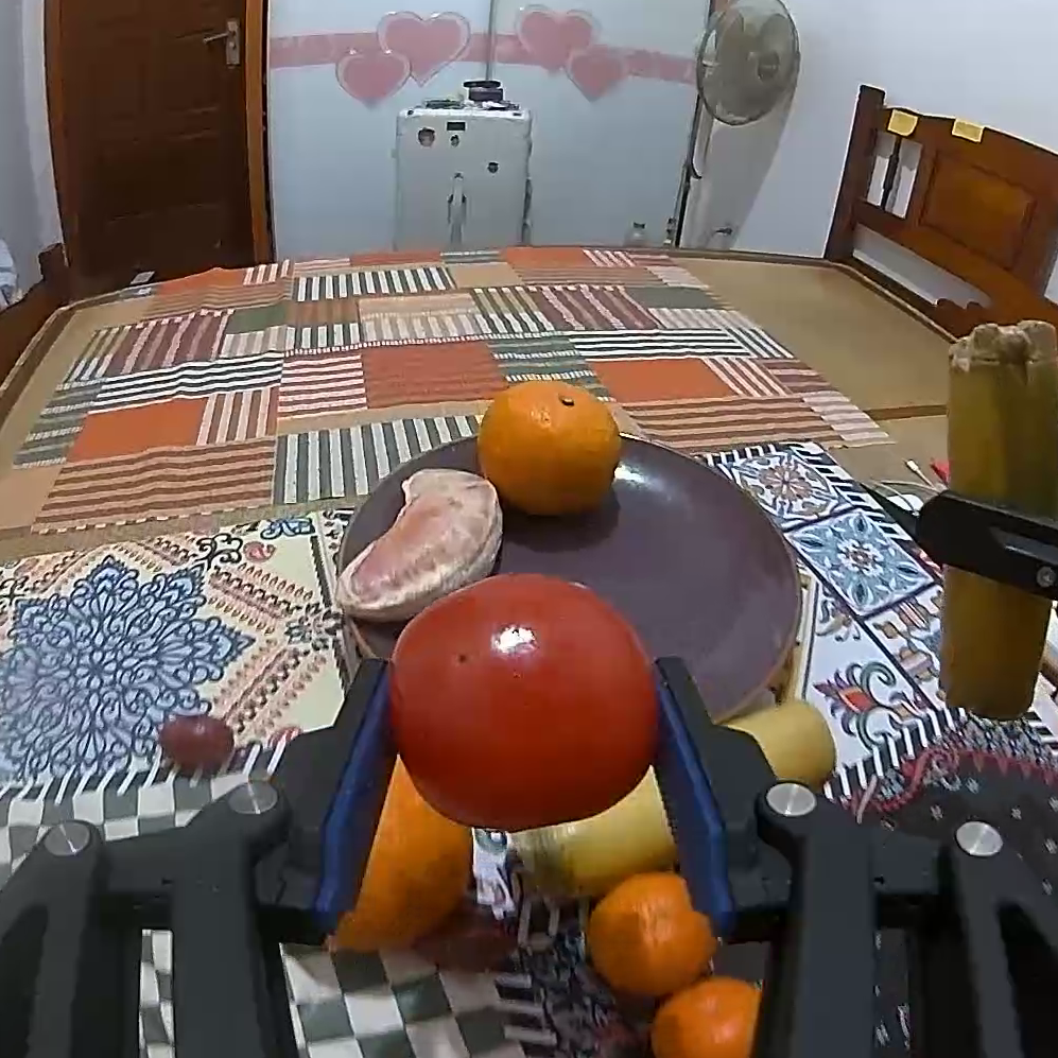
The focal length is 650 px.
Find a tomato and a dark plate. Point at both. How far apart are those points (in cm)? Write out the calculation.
Tomato: at (522, 698), depth ≈ 9.3 cm
Dark plate: at (695, 569), depth ≈ 28.7 cm
Offset across the image ≈ 7.7 cm
Depth offset = 28.7 - 9.3 = 19.4 cm
Total distance = √(offset across the image² + depth offset²) = √(7.7² + 19.4²) = 20.9 cm
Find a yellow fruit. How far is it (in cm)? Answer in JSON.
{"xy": [791, 739], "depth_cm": 18.9}
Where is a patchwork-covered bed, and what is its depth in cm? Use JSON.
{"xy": [419, 378], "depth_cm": 82.1}
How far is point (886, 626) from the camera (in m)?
0.278
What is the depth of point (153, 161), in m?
1.964
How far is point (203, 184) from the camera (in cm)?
209.3
